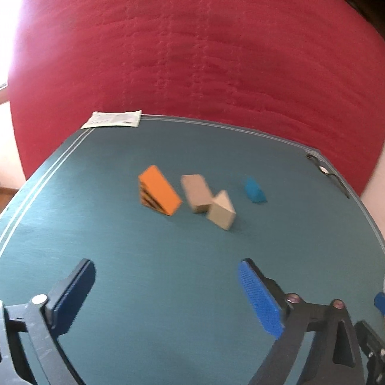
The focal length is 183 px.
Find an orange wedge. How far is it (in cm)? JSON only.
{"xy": [159, 194], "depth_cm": 20.7}
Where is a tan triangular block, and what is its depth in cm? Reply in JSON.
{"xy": [221, 213], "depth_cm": 19.3}
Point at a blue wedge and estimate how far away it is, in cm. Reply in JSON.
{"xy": [254, 191], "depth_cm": 23.4}
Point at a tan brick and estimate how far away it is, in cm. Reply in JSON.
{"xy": [196, 193], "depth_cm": 22.5}
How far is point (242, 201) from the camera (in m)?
0.241
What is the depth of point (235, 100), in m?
0.440
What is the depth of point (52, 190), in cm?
22.9
